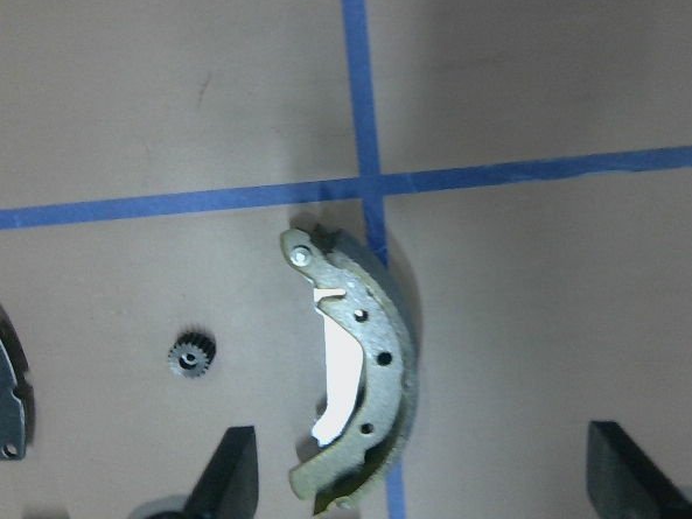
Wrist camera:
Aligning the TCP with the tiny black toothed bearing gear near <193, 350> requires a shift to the left.
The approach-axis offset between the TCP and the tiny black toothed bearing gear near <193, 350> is 110 millimetres.
